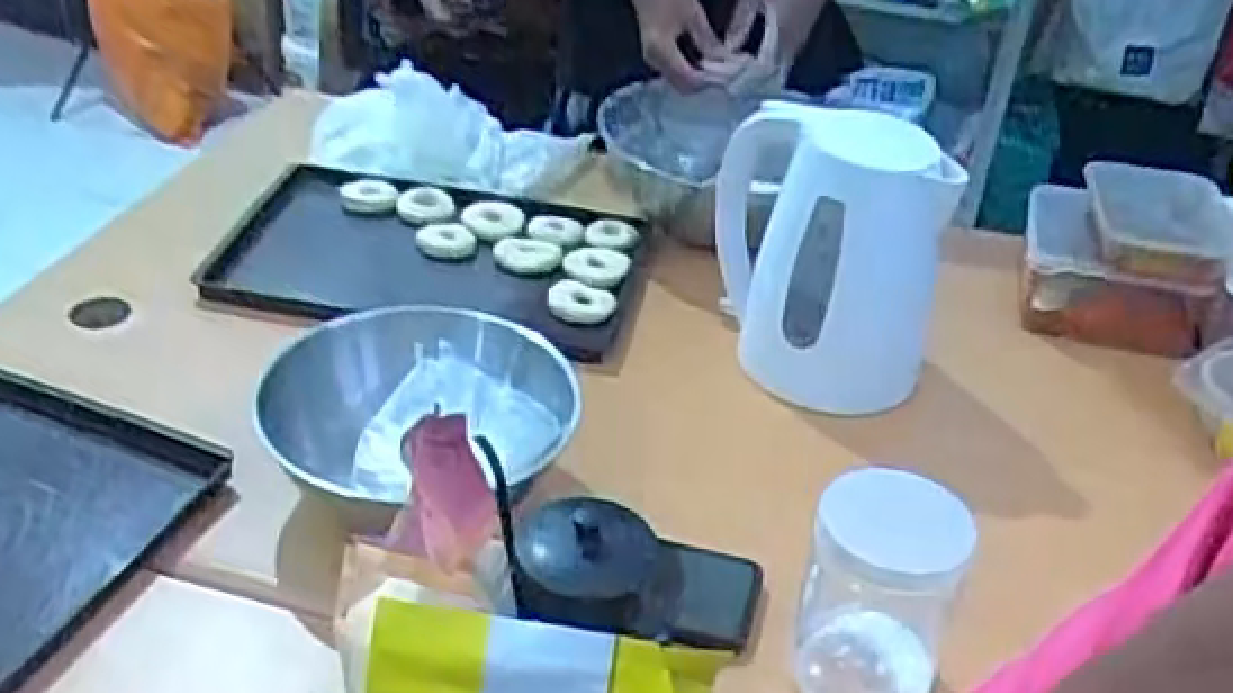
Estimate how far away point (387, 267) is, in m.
1.141
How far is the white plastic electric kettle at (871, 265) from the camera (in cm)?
106.1
